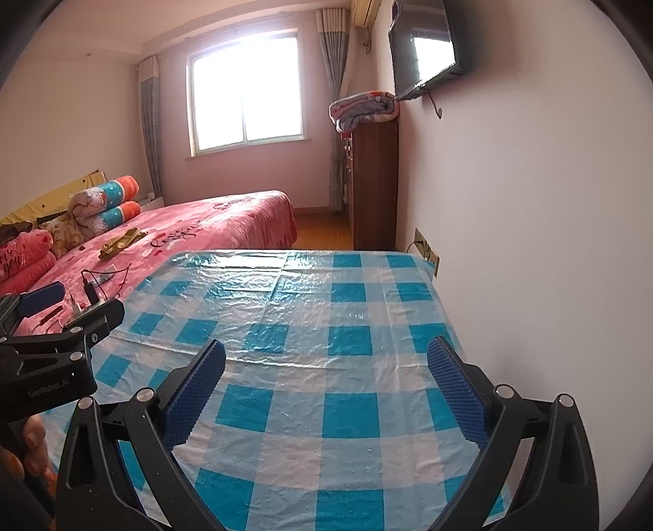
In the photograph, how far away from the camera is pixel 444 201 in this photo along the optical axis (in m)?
0.859

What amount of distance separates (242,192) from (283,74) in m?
1.470

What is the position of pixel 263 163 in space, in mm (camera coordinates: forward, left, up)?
(2549, 733, 1190)

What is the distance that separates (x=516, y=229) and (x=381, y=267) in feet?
1.082

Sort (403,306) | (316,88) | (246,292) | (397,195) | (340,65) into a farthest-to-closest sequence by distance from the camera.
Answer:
(316,88) > (340,65) > (397,195) > (246,292) > (403,306)

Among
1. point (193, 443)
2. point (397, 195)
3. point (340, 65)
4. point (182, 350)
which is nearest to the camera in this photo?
point (193, 443)

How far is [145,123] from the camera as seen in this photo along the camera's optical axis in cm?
208.2

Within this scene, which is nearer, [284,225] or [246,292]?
[246,292]

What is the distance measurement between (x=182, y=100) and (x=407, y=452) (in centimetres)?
348.5

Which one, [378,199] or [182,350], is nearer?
[182,350]

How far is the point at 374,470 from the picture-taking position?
167 mm

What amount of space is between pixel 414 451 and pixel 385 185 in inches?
64.02

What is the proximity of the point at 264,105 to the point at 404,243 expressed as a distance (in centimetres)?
220.3

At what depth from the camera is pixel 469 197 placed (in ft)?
2.159

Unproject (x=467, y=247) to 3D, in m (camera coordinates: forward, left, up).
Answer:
(0.706, -0.435, 0.071)

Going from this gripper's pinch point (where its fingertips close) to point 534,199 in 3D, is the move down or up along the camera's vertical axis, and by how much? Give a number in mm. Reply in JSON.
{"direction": "up", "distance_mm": 178}

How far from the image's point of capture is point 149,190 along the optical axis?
8.180 ft

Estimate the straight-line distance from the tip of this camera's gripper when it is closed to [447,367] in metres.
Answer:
0.061

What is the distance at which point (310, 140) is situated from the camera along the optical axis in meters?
2.426

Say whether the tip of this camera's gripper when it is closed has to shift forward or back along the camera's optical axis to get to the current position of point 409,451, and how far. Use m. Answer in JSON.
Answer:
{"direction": "forward", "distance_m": 0.050}

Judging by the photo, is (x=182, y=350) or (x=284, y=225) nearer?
(x=182, y=350)

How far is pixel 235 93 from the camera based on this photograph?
2219 millimetres

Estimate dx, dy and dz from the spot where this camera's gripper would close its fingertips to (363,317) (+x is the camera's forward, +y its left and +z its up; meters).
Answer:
(0.228, -0.049, -0.032)

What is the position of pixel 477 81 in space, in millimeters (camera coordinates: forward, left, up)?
(446, -404, 515)

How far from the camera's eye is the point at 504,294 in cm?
50.2

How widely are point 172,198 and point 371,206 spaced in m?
2.555

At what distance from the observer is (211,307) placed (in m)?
0.378
